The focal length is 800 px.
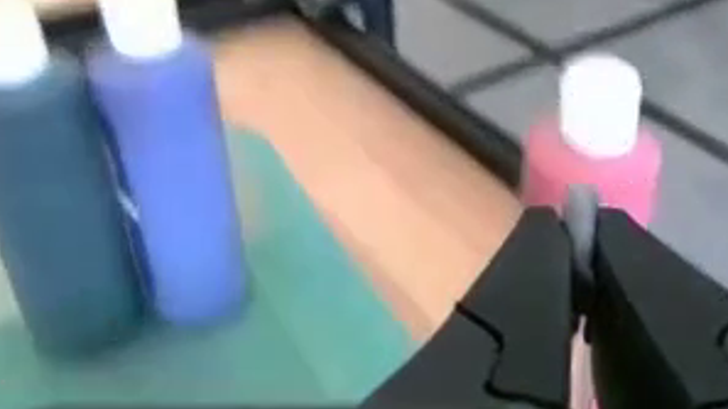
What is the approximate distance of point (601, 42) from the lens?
233.4 centimetres

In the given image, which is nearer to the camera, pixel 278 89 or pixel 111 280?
pixel 111 280

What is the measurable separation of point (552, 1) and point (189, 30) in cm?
215.0

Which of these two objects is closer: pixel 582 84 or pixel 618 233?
pixel 618 233

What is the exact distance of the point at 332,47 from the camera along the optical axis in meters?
0.63

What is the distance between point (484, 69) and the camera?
2233 mm

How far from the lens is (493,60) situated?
7.483 ft

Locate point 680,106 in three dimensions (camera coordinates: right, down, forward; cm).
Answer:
(85.4, -26.1, 203.9)

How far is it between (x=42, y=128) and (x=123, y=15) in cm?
5.2

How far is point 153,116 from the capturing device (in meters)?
0.33

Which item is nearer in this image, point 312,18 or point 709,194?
point 312,18

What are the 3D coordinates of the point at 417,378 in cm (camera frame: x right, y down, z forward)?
(0.5, 1.3, 6.5)

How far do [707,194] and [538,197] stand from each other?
5.405 feet

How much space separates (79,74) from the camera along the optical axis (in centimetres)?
33.4

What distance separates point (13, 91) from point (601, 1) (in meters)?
2.52

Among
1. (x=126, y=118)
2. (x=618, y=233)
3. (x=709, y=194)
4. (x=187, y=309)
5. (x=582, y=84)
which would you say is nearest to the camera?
(x=618, y=233)

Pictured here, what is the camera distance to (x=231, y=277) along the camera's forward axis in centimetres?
40.6

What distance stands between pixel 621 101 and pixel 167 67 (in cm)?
18.1

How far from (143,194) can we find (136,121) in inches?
1.45

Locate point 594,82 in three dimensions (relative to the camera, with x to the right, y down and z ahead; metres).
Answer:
(0.079, -0.042, 0.262)

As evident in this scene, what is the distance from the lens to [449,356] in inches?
2.65

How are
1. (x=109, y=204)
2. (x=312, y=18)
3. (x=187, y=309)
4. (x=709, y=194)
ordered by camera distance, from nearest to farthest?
(x=109, y=204), (x=187, y=309), (x=312, y=18), (x=709, y=194)

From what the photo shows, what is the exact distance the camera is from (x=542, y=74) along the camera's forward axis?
2205 millimetres
